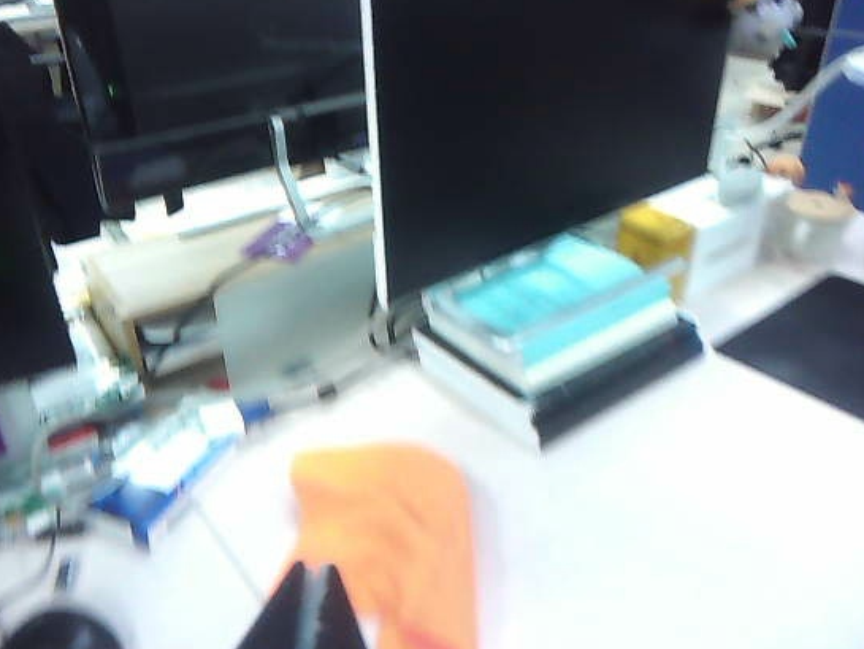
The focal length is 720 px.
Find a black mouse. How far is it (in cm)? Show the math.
Location: (56, 635)
Edge pixels: (10, 636), (114, 636)
Span in pixels = 114 - 10 = 104 px
True span: about 8.8 cm
Depth = focal length * true span / span in pixels = 720 * 8.8 / 104 = 60.9 cm
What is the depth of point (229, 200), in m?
1.101
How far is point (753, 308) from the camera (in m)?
1.009
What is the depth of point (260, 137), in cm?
92.8
